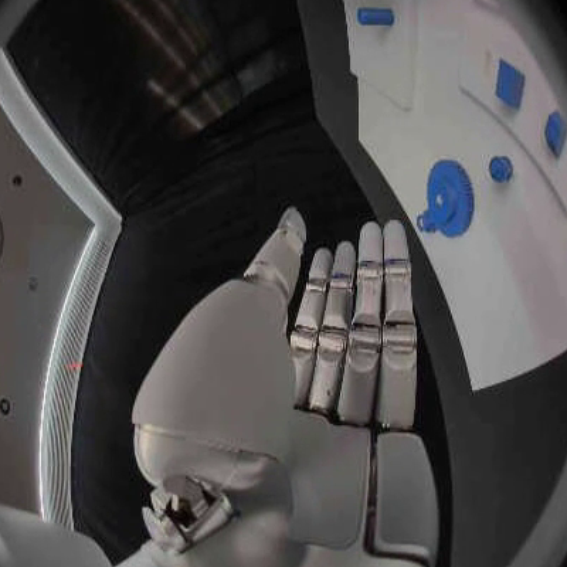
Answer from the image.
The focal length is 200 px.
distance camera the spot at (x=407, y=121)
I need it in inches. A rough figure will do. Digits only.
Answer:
7
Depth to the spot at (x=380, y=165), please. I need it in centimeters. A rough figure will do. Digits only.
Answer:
31
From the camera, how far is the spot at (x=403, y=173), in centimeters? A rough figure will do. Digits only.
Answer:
24
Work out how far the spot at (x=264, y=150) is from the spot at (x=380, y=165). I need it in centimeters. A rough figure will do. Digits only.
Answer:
99
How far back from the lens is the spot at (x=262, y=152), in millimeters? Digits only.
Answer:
1108
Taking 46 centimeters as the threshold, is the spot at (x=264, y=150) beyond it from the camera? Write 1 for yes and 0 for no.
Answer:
1
